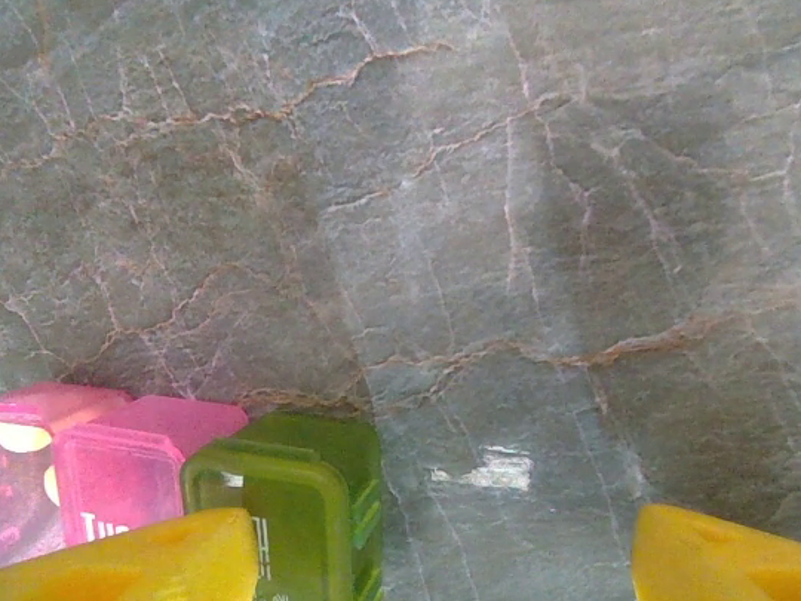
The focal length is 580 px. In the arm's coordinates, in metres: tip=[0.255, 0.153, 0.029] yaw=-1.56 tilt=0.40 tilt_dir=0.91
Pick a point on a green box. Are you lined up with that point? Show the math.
Green box: at (295, 542)
Where the gripper would land: (469, 487)
Offset right in the picture ~ -0.022 m
Offset up in the picture ~ -0.001 m
Picture right, in the arm's axes = (cos(yaw), sin(yaw)) = (cos(-1.56), sin(-1.56)) = (0.011, -1.000)
Picture up, in the arm's axes = (-sin(yaw), cos(yaw)) = (1.000, 0.011)
Move = offset right * picture right + offset up * picture up = -0.022 * (0.011, -1.000) + (-0.001) * (1.000, 0.011) = (-0.001, 0.022) m
Target = tip + move = (0.255, 0.153) + (-0.001, 0.022) = (0.254, 0.175) m
Length of the move = sqrt((-0.001)**2 + 0.022**2) = 0.022 m
Lined up (within 0.02 m)? 0.022 >= 0.02, so no
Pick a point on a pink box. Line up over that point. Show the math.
Pink box: at (110, 468)
Where the gripper would land: (469, 487)
Offset right in the picture ~ -0.059 m
Offset up in the picture ~ 0.006 m
Picture right, in the arm's axes = (cos(yaw), sin(yaw)) = (cos(-1.56), sin(-1.56)) = (0.011, -1.000)
Picture up, in the arm's axes = (-sin(yaw), cos(yaw)) = (1.000, 0.011)
Move = offset right * picture right + offset up * picture up = -0.059 * (0.011, -1.000) + 0.006 * (1.000, 0.011) = (0.005, 0.059) m
Target = tip + move = (0.255, 0.153) + (0.005, 0.059) = (0.260, 0.212) m
Length of the move = sqrt(0.005**2 + 0.059**2) = 0.059 m
Lined up already (within 0.02 m)? 0.059 >= 0.02, so no
